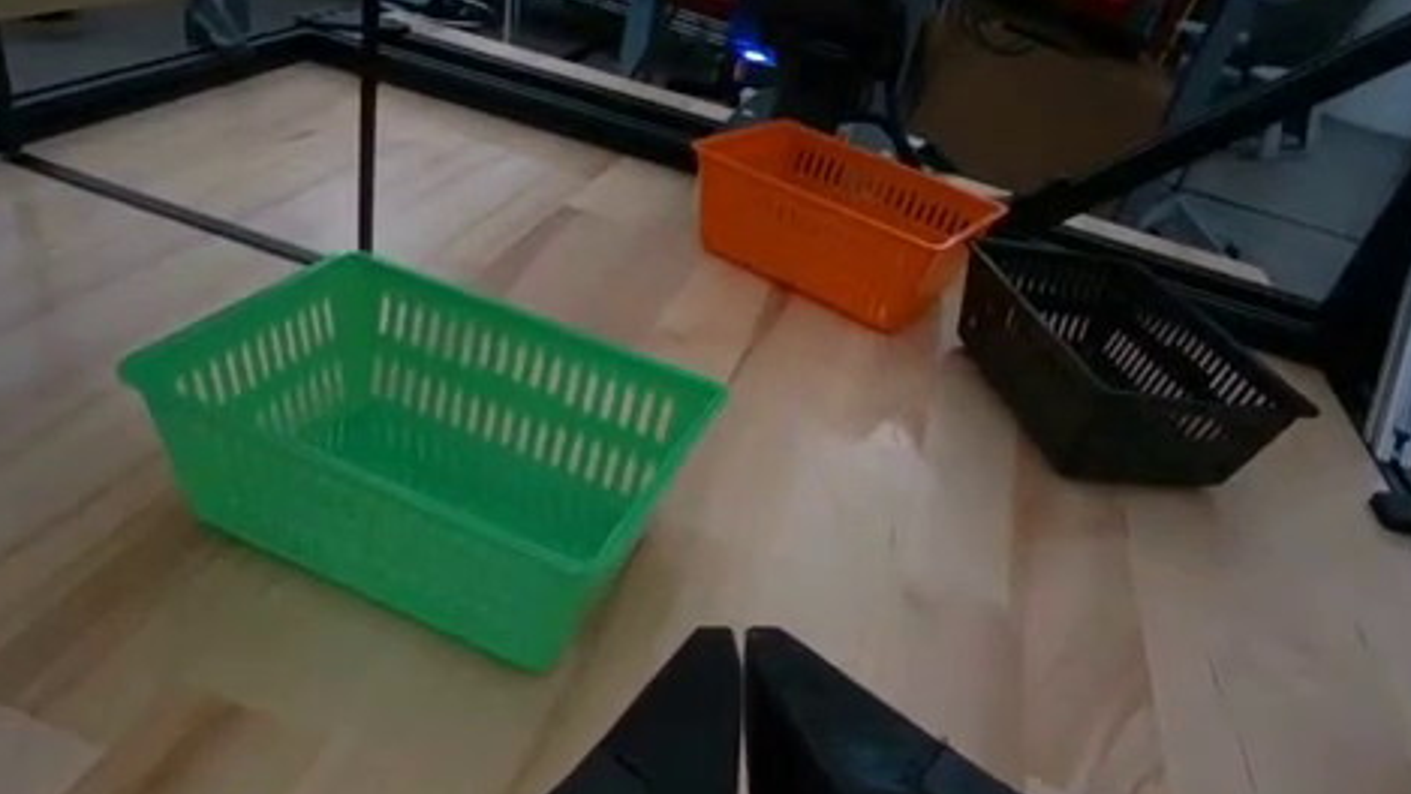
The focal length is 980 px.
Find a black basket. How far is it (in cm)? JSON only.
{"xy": [1147, 401], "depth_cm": 41.8}
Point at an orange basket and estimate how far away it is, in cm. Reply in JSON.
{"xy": [825, 218], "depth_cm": 51.7}
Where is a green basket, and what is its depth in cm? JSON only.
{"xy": [431, 443], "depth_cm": 37.3}
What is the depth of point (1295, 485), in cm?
49.5
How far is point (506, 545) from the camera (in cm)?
25.1
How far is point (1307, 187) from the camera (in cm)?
321.6
